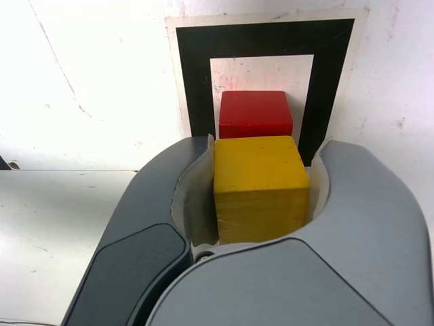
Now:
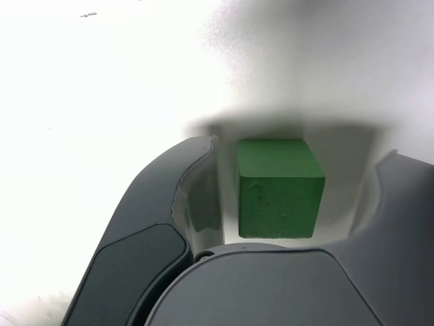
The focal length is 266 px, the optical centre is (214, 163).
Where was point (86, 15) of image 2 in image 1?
out of view
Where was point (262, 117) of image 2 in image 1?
out of view
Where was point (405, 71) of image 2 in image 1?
out of view
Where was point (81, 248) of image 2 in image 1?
out of view
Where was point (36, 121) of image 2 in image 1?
out of view
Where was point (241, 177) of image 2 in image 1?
moved
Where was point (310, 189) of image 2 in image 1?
moved
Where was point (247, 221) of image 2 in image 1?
moved
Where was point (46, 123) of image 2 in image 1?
out of view
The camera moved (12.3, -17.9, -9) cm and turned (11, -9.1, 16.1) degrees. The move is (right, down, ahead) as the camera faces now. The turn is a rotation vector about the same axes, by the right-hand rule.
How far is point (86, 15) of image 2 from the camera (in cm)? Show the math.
Same point in image 1: out of view, so can't triangulate
Depth by eye ≈ 12.4 cm
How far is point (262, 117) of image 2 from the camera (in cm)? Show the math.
Same point in image 1: out of view, so can't triangulate
Depth by eye ≈ 14.8 cm
